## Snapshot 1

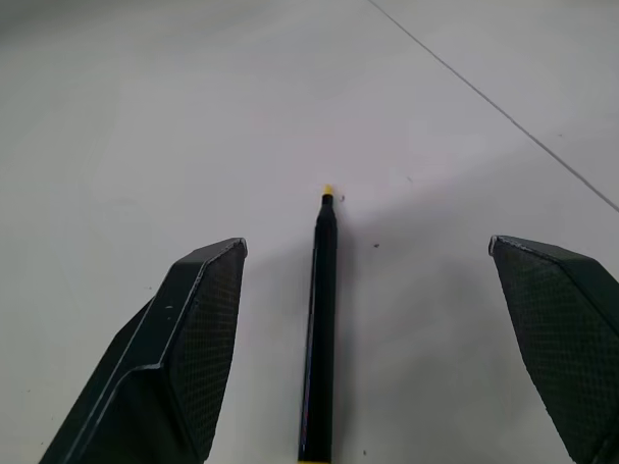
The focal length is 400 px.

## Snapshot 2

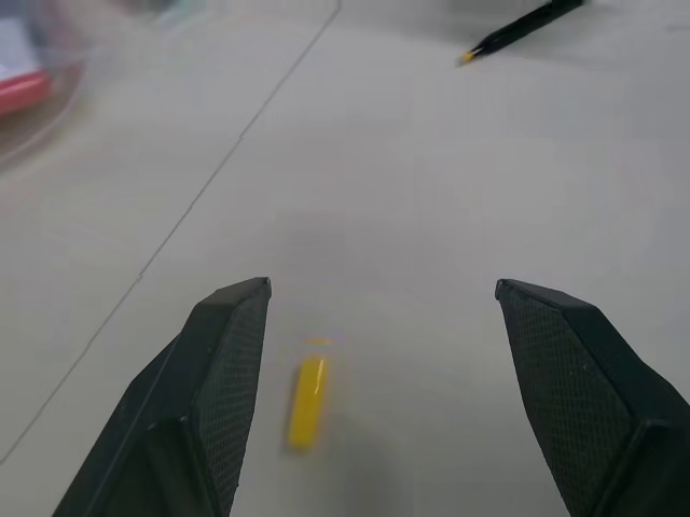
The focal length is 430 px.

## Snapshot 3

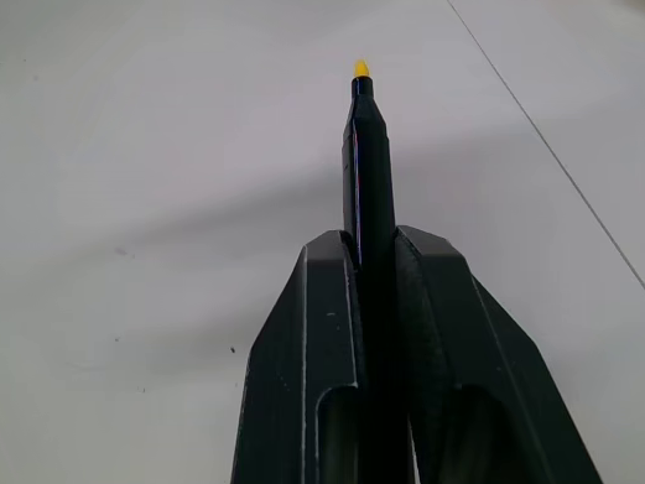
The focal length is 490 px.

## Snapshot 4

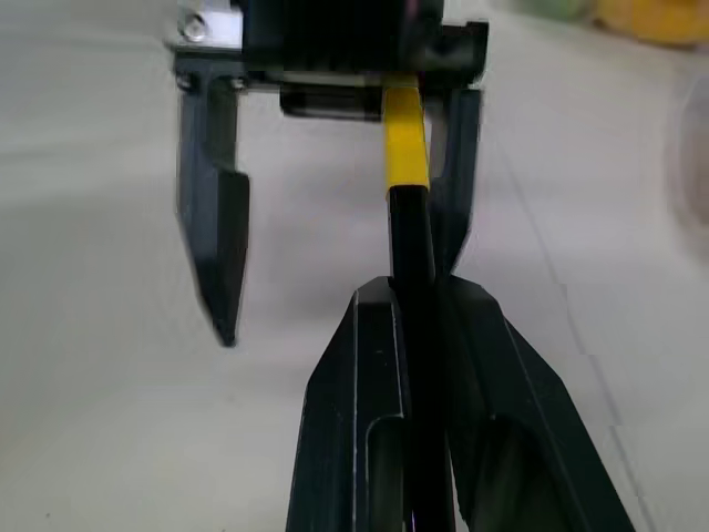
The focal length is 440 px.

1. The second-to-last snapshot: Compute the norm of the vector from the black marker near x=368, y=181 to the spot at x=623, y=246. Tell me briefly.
Estimated: 18.5 centimeters.
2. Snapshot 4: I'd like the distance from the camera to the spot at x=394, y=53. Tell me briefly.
Approximately 9.8 centimeters.
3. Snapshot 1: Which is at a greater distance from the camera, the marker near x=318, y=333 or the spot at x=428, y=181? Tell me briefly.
The spot at x=428, y=181, I'd say.
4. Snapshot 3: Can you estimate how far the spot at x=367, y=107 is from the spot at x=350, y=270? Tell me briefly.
Best guess: 4.8 centimeters.
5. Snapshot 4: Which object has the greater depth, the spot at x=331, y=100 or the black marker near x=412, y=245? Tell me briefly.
The spot at x=331, y=100 sits farther back.
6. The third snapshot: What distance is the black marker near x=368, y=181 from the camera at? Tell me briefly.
I'd say 10.0 centimeters.
